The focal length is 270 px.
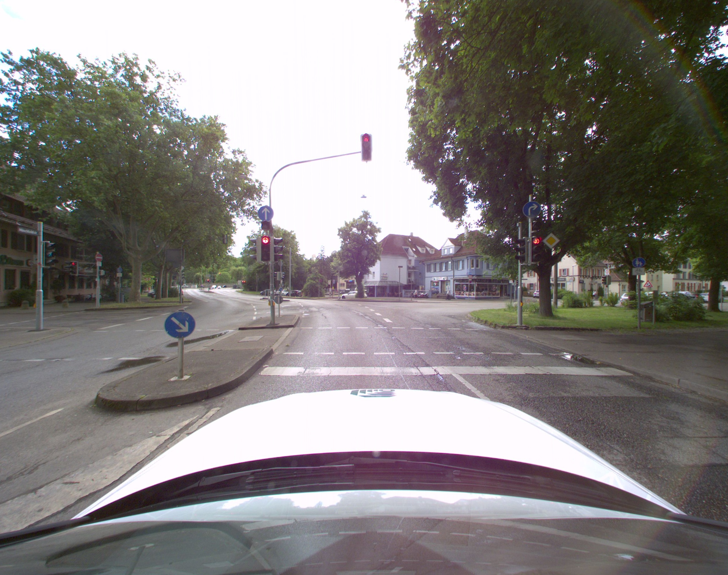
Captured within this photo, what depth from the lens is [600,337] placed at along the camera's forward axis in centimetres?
884

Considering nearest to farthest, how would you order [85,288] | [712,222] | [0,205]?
1. [712,222]
2. [0,205]
3. [85,288]

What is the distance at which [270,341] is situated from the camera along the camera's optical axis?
300 inches

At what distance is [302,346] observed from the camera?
22.9ft

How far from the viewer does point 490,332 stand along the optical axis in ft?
31.4

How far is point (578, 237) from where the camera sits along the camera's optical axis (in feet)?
38.3

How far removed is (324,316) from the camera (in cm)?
1452

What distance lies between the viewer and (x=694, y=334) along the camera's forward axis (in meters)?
9.88

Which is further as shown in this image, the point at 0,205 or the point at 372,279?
the point at 372,279

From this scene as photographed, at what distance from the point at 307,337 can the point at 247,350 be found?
2.36 m

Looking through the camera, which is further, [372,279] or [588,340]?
[372,279]

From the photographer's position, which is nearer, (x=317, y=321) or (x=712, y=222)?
(x=317, y=321)

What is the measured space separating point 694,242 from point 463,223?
12.2 m

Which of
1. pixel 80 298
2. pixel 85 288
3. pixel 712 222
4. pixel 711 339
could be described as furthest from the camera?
pixel 85 288

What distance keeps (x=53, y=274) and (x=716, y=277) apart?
174 feet

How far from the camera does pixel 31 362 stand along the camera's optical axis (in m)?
5.95

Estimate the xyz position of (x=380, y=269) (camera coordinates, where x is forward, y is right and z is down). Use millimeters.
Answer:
(56647, 2357, -3472)

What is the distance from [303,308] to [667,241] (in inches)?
1124

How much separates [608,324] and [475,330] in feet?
21.5

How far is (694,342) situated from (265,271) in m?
74.3

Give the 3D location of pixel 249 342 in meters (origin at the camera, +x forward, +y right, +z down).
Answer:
(7.50, -3.29, 1.55)

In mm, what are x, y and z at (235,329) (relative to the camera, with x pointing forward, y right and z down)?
(10492, -5135, 1661)

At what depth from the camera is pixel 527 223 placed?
41.6 feet
